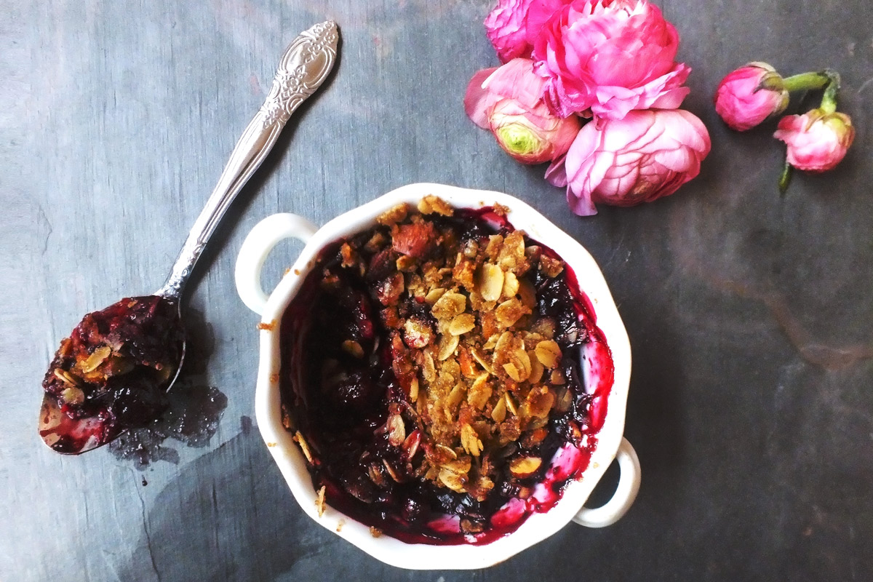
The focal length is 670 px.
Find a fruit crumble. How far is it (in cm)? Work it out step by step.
Pixel: (437, 373)
Edges: (437, 198), (440, 541)
Size in the image = sqrt((440 - 437)^2 + (541 - 198)^2) = 343 px
Real size ≈ 10.7 cm
Depth = focal length * real size / size in the image = 670 * 10.7 / 343 = 20.9 cm
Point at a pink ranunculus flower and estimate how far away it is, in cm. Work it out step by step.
Pixel: (631, 160)
Edges: (554, 184), (708, 134)
Size in the image = sqrt((708 - 554)^2 + (184 - 134)^2) = 162 px
Real size ≈ 5.3 cm
Depth = focal length * real size / size in the image = 670 * 5.3 / 162 = 21.9 cm
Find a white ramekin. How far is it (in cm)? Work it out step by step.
Pixel: (292, 449)
Edges: (243, 244), (623, 512)
Size in the image = sqrt((623 - 243)^2 + (512 - 244)^2) = 465 px
Real size ≈ 13.7 cm
Depth = focal length * real size / size in the image = 670 * 13.7 / 465 = 19.7 cm
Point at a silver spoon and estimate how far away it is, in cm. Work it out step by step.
Pixel: (102, 407)
Edges: (60, 449), (332, 23)
Size in the image = sqrt((332 - 60)^2 + (449 - 23)^2) = 505 px
Real size ≈ 18.1 cm
Depth = focal length * real size / size in the image = 670 * 18.1 / 505 = 24.0 cm
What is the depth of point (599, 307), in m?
0.196
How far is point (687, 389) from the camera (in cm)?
24.2
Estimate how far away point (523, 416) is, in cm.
20.4
